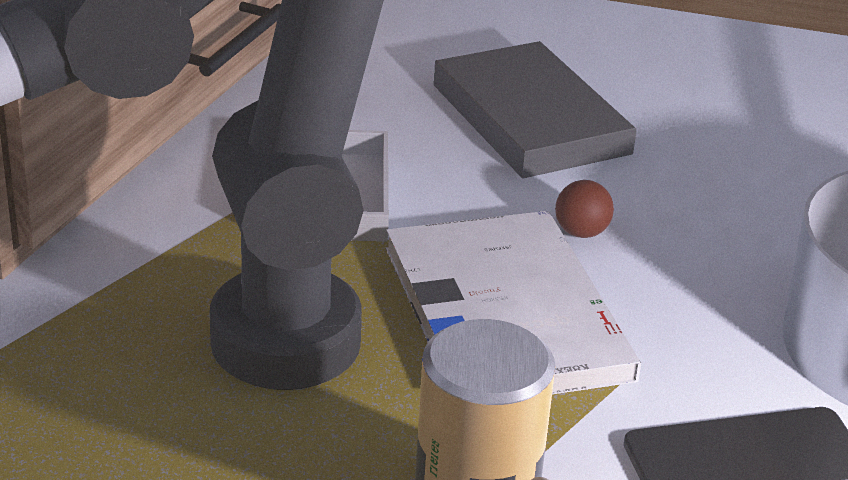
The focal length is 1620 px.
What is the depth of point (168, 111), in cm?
124.7
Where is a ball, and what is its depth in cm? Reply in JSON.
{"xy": [584, 208], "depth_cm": 117.1}
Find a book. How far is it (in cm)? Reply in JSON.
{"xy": [515, 289], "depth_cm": 111.2}
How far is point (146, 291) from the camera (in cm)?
111.8
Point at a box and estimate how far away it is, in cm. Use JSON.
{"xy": [533, 109], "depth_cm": 130.3}
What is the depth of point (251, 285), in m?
1.022
